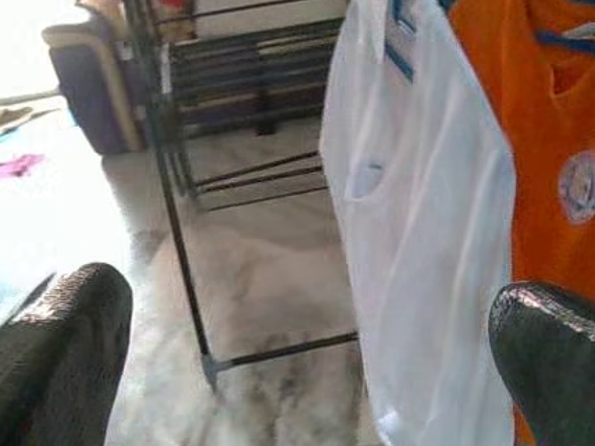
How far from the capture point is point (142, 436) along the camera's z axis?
3.318ft

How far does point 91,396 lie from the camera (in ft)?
0.254

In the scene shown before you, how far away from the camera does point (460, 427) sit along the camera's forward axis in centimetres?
51.5

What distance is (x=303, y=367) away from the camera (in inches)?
43.98

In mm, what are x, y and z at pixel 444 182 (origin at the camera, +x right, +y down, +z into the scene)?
(118, -32, 464)

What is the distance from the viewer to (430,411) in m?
0.550

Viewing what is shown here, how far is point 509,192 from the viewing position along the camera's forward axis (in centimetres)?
41.9

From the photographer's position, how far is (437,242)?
0.486 meters

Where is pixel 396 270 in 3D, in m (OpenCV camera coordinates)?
(0.093, 0.045, 0.532)

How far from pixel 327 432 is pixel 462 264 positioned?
2.063 ft

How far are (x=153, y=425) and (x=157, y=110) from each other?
583 mm

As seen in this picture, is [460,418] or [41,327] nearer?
[41,327]

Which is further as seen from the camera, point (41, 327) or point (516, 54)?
point (516, 54)

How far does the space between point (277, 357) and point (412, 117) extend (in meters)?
0.753

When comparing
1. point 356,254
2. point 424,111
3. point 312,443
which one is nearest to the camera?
point 424,111

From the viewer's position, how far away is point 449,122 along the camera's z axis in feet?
1.482

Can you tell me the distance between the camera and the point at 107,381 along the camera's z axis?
0.085m

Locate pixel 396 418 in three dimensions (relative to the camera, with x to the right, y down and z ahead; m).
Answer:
(0.117, 0.231, 0.656)

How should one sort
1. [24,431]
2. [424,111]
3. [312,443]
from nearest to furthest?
[24,431], [424,111], [312,443]

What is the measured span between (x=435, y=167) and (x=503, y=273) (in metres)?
0.100

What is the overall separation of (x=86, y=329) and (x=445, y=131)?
1.362 feet

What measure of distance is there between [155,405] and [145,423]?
43mm
